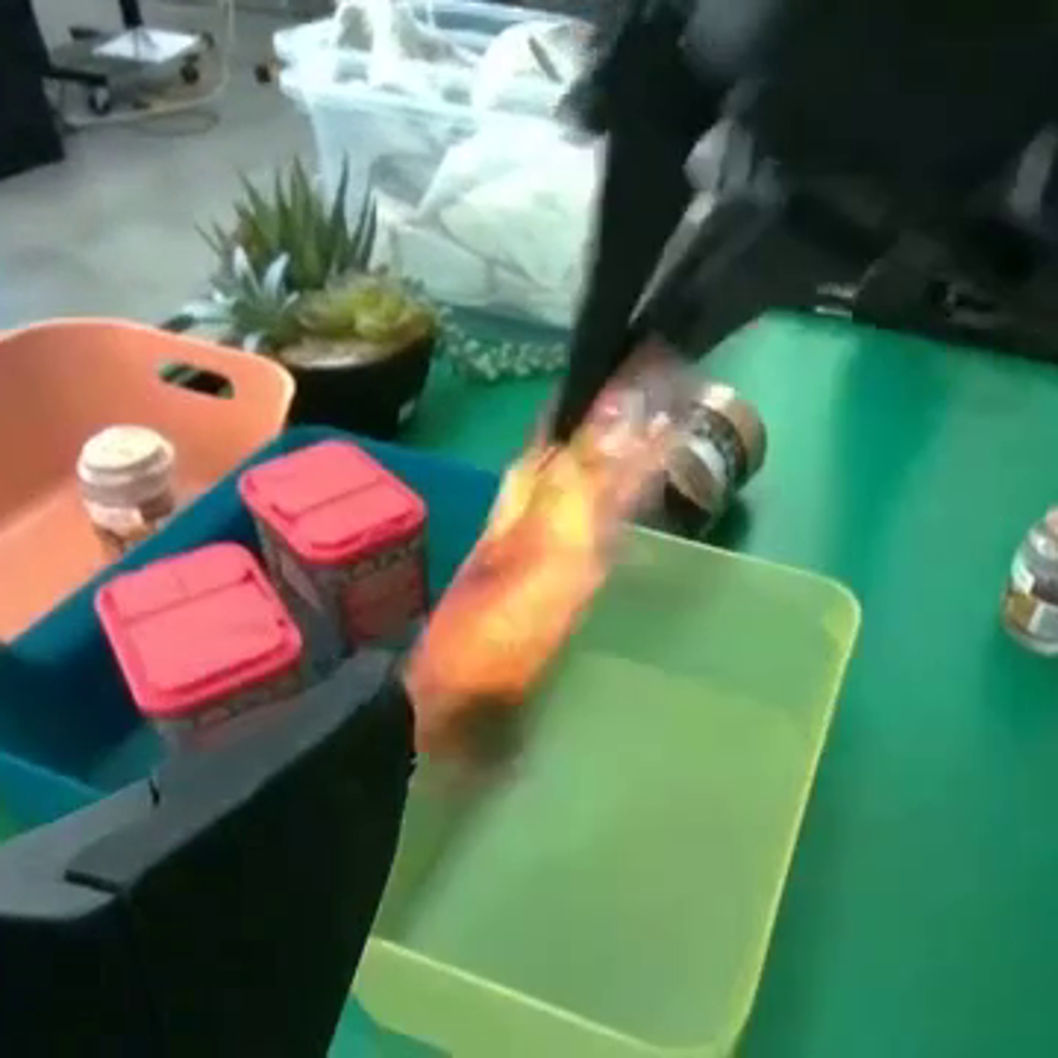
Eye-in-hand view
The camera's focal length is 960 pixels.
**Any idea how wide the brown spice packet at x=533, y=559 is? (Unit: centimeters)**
3.0 cm

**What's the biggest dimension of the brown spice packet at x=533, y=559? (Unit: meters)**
0.097 m

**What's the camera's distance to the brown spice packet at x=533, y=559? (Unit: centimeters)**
20.7 cm

